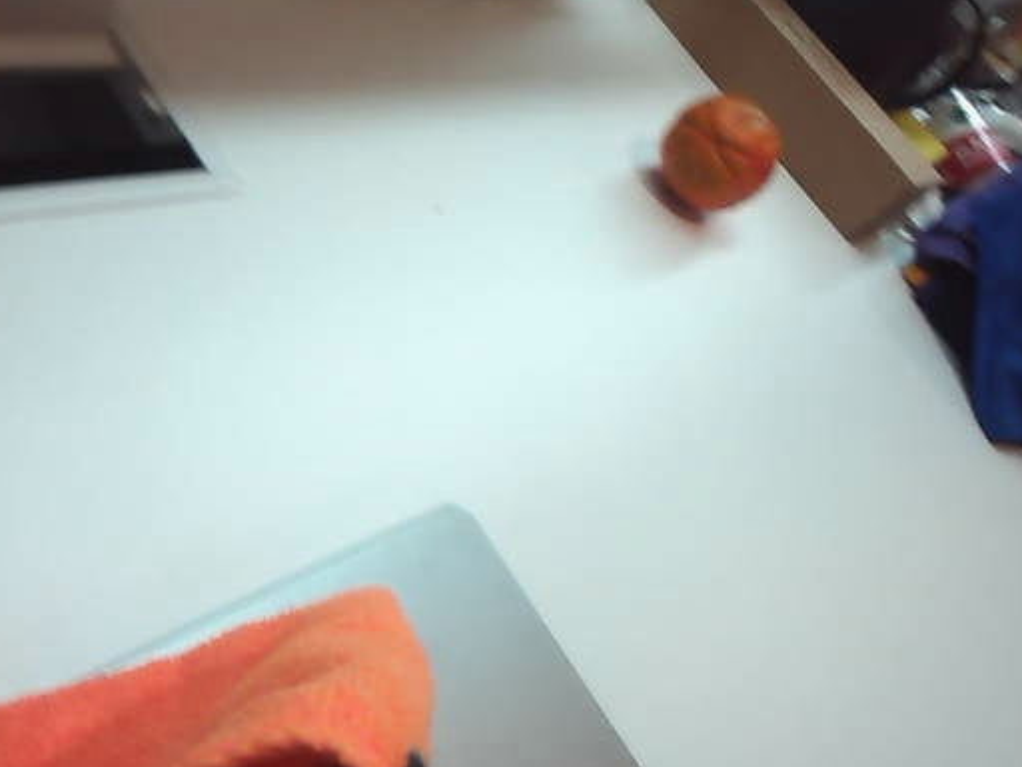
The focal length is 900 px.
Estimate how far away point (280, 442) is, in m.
0.354
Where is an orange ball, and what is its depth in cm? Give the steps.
Location: (719, 152)
Endpoints: (680, 114), (758, 192)
Size in pixels = sqrt((758 - 680)^2 + (192 - 114)^2) = 110 px
Physical size: about 7.3 cm
Distance = focal length * physical size / size in pixels = 900 * 7.3 / 110 = 59.7 cm
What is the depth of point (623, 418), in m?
0.472
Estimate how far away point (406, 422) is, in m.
0.393
